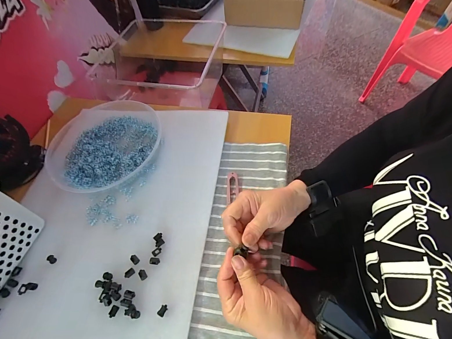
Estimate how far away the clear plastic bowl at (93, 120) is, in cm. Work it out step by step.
Edges: (48, 146), (158, 146)
Physical span ≈ 22.9 cm
Span in the image = 158 − 48 = 110 px
Focal length ≈ 230 px
Depth = focal length × physical span / span in the image = 230 × 22.9 / 110 = 47.9 cm
